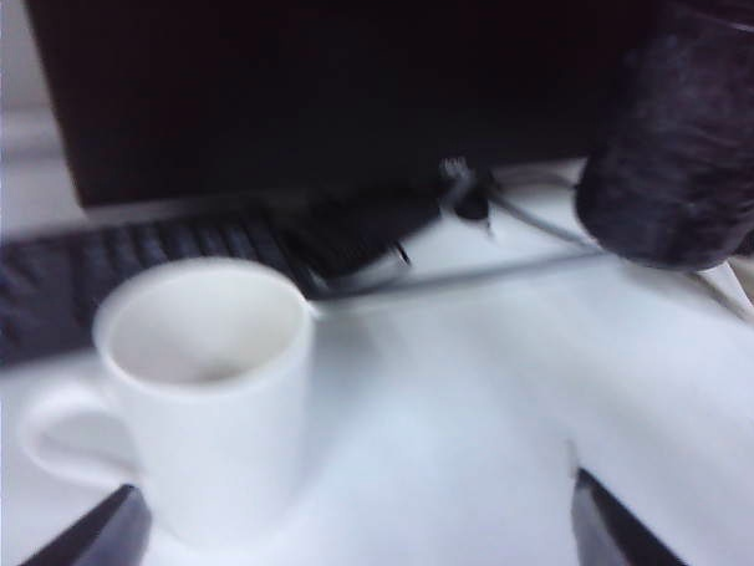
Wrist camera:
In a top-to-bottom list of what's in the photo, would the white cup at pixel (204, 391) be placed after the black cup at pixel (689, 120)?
yes
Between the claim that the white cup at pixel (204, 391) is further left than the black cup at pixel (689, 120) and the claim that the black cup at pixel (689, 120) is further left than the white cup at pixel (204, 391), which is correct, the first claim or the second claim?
the first claim
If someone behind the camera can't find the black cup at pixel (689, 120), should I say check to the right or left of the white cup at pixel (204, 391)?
right
